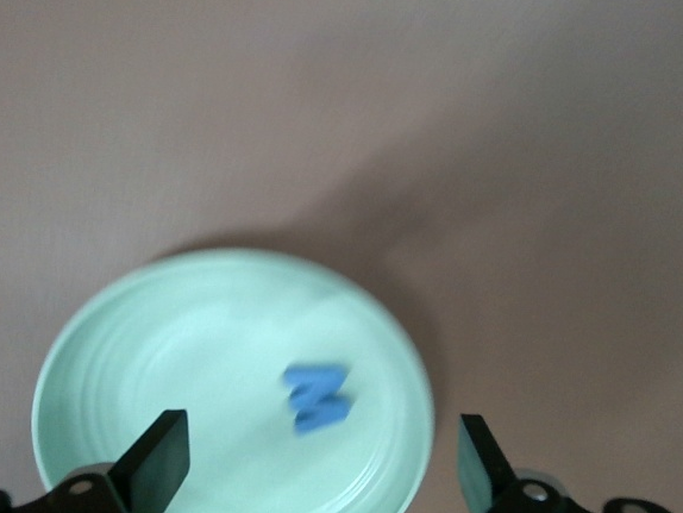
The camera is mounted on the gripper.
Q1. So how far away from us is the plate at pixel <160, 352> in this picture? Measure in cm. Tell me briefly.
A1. 24.0 centimeters.

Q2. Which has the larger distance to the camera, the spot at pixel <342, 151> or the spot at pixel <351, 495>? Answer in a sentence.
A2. The spot at pixel <351, 495> is the farther one.

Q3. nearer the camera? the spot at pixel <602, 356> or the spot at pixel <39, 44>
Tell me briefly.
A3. Looks like the spot at pixel <39, 44>.

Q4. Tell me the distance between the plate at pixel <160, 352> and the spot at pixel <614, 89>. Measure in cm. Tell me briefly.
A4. About 26.6 centimeters apart.

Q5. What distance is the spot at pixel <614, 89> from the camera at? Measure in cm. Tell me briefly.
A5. Depth: 22.6 centimeters.

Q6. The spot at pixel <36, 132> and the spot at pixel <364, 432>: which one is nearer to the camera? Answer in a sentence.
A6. The nearer one is the spot at pixel <36, 132>.

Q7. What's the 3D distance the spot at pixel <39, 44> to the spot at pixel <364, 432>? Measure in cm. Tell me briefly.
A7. Roughly 24.6 centimeters.

